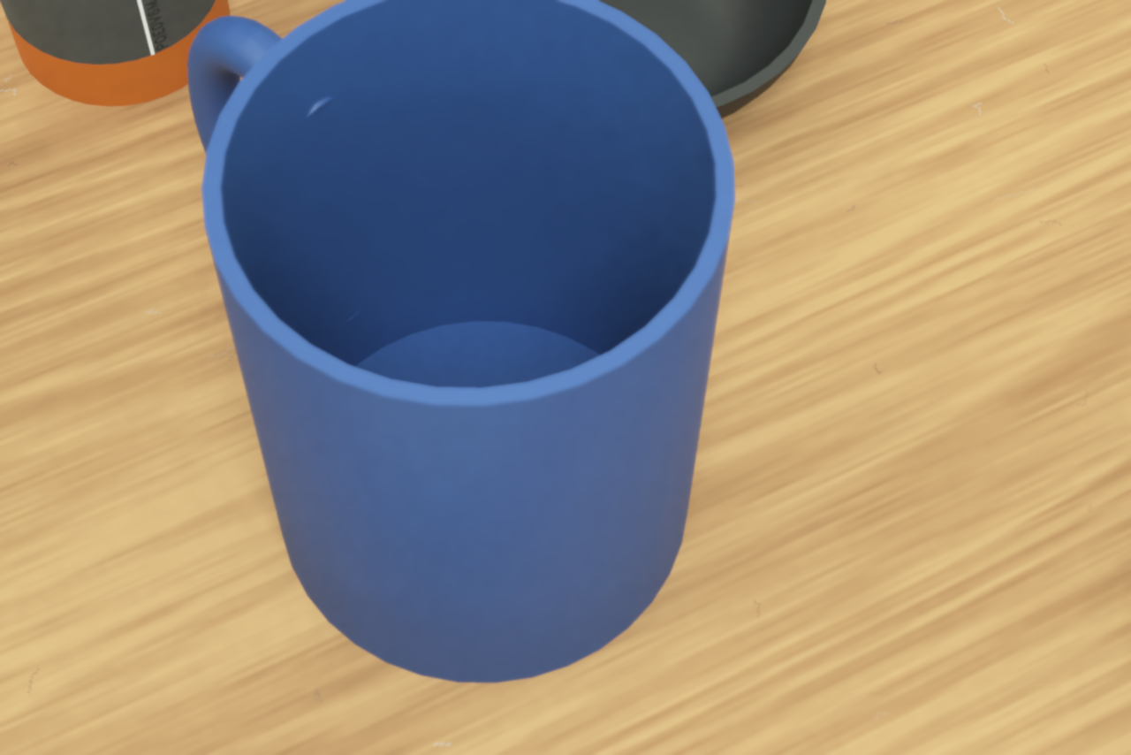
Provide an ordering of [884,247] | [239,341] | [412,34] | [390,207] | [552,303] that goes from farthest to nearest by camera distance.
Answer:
1. [884,247]
2. [552,303]
3. [390,207]
4. [412,34]
5. [239,341]

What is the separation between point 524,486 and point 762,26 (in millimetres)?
180

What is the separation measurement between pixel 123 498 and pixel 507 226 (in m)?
0.097

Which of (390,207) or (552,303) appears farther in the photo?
(552,303)

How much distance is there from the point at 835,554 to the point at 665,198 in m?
0.091

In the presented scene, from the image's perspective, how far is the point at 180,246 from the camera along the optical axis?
0.429 m

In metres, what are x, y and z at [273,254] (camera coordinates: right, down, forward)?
(-0.052, -0.022, 0.348)

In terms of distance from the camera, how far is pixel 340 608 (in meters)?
0.370

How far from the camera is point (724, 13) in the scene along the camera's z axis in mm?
459

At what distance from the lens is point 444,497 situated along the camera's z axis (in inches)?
12.20

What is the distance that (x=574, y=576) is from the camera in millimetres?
345

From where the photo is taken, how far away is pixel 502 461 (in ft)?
0.985

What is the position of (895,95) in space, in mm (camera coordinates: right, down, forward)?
(77, -66, 454)

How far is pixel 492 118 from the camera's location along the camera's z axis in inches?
14.00

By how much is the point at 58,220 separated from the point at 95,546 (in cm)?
8.2

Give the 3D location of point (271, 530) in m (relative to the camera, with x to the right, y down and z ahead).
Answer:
(-0.060, 0.031, 0.394)

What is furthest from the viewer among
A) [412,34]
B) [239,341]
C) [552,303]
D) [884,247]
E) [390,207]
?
[884,247]

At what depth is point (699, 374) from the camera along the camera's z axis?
323 millimetres

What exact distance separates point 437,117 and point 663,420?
0.076m

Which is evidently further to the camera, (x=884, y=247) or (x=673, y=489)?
(x=884, y=247)

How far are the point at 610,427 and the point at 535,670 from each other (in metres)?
0.088

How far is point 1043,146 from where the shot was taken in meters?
0.447
